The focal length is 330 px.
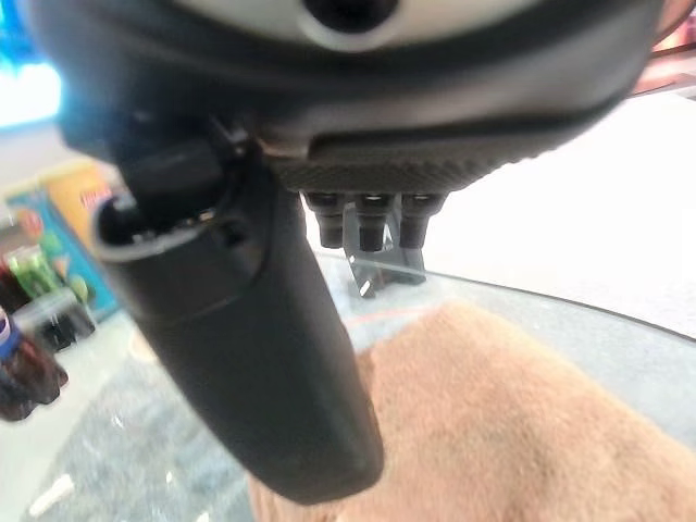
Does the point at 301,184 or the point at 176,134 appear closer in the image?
the point at 176,134

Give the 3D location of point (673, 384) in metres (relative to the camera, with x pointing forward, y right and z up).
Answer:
(0.176, 0.176, -0.061)

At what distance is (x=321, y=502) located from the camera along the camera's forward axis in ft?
0.305

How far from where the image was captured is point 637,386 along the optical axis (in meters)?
0.182

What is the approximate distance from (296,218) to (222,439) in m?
0.052

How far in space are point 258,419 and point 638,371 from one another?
0.222m

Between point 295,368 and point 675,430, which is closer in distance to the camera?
point 295,368

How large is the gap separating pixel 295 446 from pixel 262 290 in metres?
0.041

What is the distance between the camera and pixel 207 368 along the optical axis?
6.3 centimetres

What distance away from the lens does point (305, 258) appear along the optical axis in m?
0.070

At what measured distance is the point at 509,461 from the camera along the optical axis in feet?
0.542

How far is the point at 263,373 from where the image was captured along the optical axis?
0.066 meters

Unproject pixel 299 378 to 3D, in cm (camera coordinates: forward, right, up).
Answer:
(7.0, -1.0, -2.3)

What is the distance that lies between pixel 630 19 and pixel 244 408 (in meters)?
0.088

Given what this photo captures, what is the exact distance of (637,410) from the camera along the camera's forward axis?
17.5 cm

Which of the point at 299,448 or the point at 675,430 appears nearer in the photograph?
the point at 299,448

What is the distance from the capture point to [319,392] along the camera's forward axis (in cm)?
7.4
